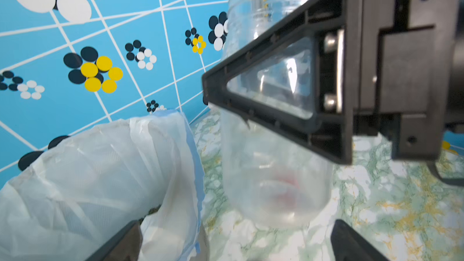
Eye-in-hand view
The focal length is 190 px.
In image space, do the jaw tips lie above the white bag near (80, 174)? Nope.
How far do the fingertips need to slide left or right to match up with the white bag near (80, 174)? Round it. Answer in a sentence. Lining my fingers up with the white bag near (80, 174) takes a sideways move of 24 cm to the left.
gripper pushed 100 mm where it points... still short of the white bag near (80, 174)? yep
